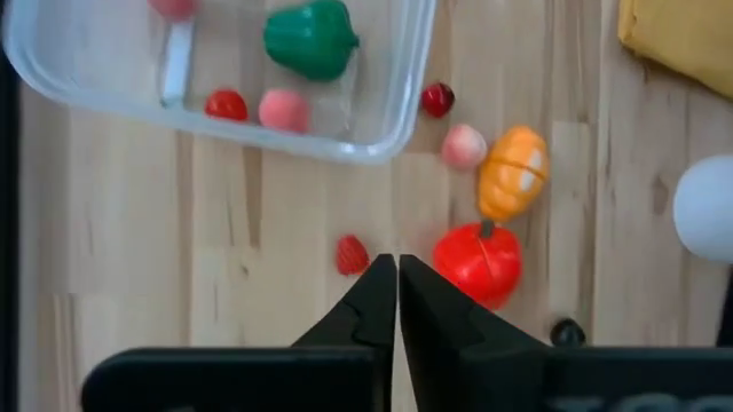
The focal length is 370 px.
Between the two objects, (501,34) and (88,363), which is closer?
(88,363)

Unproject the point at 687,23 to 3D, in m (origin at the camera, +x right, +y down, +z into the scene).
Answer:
(0.258, -0.150, 0.298)

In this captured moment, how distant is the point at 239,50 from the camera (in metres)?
0.246

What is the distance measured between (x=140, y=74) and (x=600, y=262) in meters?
0.369

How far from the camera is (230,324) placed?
9.75 inches

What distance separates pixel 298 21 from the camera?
0.214 meters

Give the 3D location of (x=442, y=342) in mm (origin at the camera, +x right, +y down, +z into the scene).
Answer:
(13, 23, 65)

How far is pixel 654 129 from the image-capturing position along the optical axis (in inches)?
12.40

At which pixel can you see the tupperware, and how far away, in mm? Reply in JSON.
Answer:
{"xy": [218, 79], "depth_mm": 243}

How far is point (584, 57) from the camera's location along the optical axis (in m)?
0.300

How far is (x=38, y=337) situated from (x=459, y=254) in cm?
26.5

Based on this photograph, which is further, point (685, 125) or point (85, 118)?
point (685, 125)

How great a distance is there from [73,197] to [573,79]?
369 millimetres

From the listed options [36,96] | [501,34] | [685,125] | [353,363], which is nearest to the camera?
[353,363]

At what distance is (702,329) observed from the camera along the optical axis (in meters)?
0.328

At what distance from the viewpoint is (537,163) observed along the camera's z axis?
255mm

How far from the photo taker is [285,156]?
0.831 ft

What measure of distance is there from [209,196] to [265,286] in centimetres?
7.1
